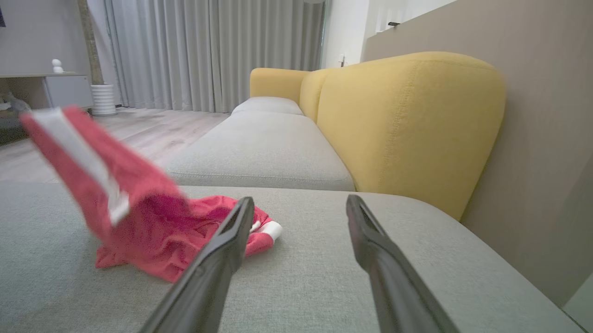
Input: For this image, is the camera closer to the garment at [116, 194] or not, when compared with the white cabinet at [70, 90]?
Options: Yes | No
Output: Yes
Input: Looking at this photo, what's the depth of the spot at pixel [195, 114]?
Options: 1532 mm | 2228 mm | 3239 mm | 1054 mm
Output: 3239 mm
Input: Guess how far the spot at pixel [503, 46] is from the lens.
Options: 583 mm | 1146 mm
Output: 583 mm
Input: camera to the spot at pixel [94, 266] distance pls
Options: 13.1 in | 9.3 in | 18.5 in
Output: 9.3 in
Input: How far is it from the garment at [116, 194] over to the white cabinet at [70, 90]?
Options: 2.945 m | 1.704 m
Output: 2.945 m
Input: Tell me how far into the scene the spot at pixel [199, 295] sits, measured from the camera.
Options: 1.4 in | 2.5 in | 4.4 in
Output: 2.5 in
